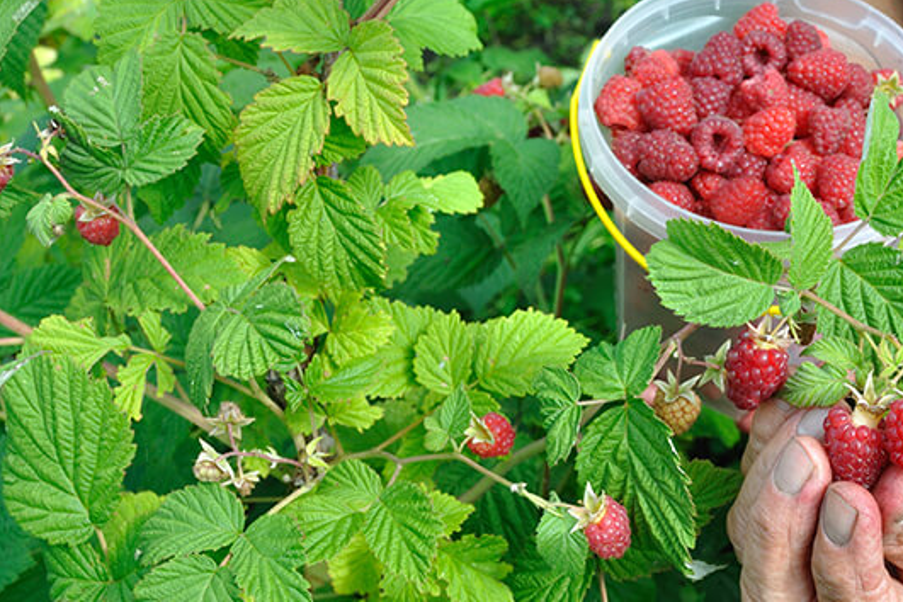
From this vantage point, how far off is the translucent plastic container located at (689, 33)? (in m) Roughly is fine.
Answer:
0.50 metres
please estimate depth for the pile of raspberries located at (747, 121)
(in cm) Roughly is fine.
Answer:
43 centimetres
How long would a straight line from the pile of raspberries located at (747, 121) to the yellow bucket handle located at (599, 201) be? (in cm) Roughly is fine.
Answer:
6 centimetres
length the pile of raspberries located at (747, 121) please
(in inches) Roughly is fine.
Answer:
4 inches
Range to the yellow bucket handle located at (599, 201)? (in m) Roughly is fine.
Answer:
0.43 metres
